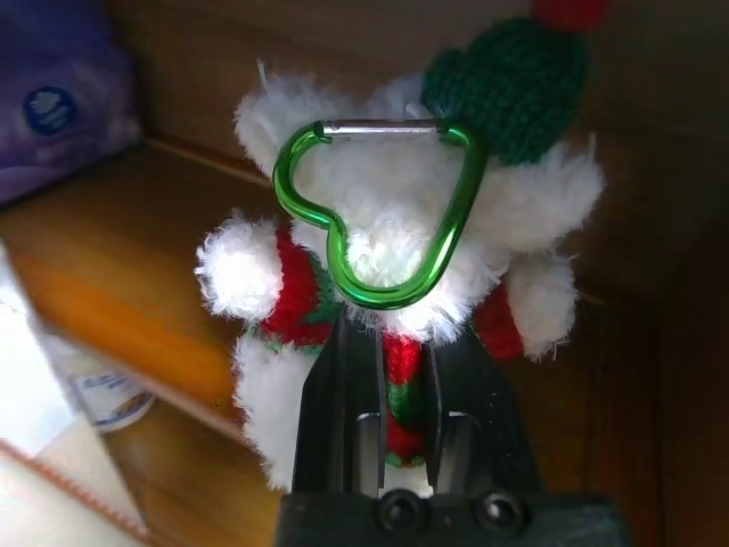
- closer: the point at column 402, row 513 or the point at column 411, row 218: point at column 402, row 513
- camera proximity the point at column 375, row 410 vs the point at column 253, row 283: point at column 375, row 410
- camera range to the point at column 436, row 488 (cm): 7.8
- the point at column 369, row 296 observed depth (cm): 8.1
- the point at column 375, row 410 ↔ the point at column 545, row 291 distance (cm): 4.3
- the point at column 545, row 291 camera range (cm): 9.0
